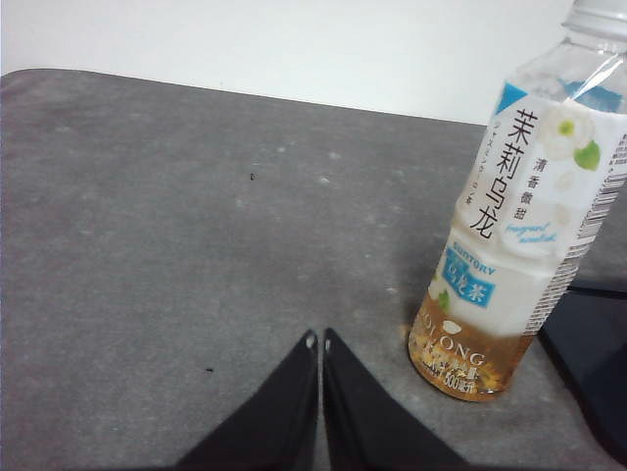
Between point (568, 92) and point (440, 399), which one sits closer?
point (568, 92)

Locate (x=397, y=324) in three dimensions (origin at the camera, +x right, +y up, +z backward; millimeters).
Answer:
(52, -61, -305)

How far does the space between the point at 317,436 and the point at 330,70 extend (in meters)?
0.579

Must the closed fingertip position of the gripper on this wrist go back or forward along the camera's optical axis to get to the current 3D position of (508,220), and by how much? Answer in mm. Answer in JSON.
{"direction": "forward", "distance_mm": 72}

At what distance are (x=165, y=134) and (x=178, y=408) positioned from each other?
1.221ft

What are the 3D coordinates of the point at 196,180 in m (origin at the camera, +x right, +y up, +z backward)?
(-0.123, 0.055, -0.440)

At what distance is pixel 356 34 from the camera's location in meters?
0.655

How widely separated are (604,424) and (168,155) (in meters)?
0.438

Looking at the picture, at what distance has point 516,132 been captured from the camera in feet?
0.615

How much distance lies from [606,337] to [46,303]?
37.6 centimetres

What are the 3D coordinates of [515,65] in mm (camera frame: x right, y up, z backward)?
(300, 263, -689)

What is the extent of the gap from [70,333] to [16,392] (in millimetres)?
43

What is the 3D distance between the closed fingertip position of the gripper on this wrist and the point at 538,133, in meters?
0.123

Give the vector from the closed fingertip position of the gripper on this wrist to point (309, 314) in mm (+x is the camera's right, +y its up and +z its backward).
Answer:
(-9, -24, -179)

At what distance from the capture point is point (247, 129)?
1.878 ft

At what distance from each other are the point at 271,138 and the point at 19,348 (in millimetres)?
376

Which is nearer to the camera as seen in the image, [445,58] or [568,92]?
[568,92]

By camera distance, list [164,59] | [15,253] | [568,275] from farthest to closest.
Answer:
[164,59] > [15,253] > [568,275]

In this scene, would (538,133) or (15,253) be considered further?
(15,253)

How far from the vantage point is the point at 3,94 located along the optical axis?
0.558m

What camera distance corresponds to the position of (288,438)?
7.5 cm

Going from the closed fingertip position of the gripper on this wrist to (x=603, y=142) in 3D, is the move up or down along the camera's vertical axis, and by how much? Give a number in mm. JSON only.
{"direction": "up", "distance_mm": 64}

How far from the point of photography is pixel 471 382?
0.238m

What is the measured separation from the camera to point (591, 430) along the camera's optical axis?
0.251 metres

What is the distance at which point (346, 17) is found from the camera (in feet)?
2.104

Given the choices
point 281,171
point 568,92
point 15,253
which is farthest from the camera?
point 281,171

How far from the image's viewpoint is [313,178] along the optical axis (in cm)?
47.9
